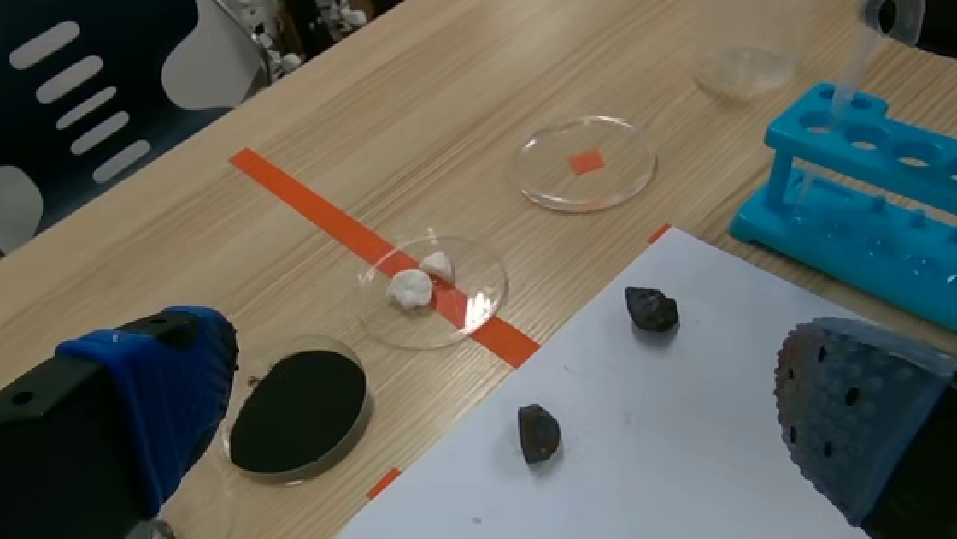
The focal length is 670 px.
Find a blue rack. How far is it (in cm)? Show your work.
Location: (896, 254)
Edges: (847, 283), (913, 127)
Size in the image = √((913 − 847)² + (283 − 127)²) = 169 px
Real size ≈ 7.8 cm
Distance = focal length × real size ÷ size in the image = 670 × 7.8 ÷ 169 = 30.9 cm
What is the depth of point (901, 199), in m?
0.375
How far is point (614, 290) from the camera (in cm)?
37.7
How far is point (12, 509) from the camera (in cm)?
7.0
